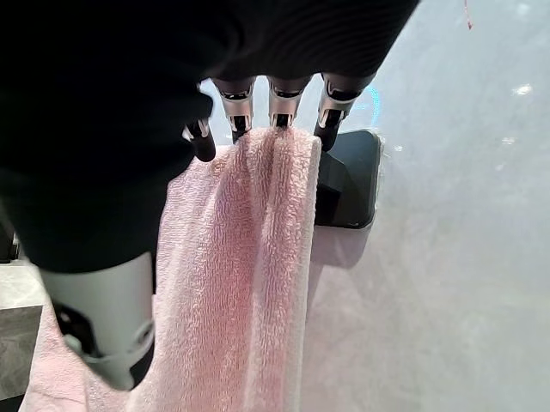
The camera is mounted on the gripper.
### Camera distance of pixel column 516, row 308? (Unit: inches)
6.4 inches

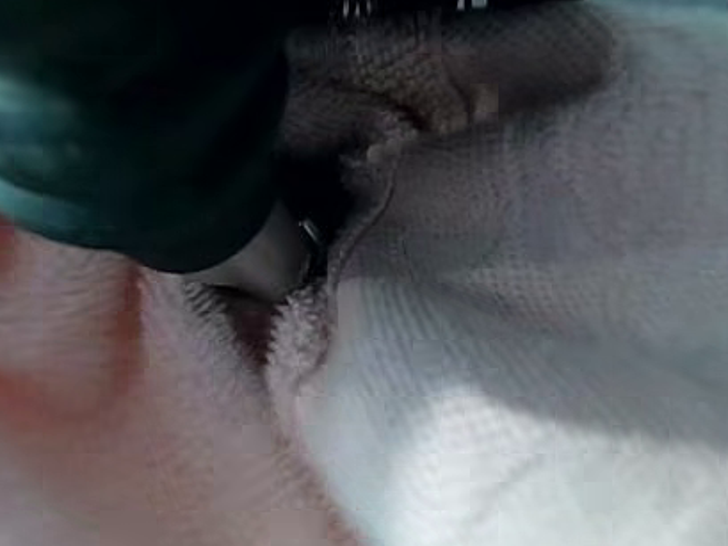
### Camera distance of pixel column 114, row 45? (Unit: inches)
2.5 inches

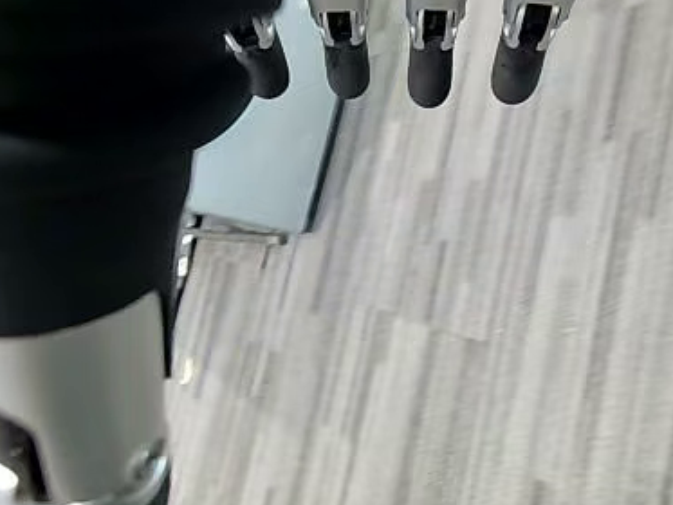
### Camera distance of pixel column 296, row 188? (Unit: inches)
47.0 inches

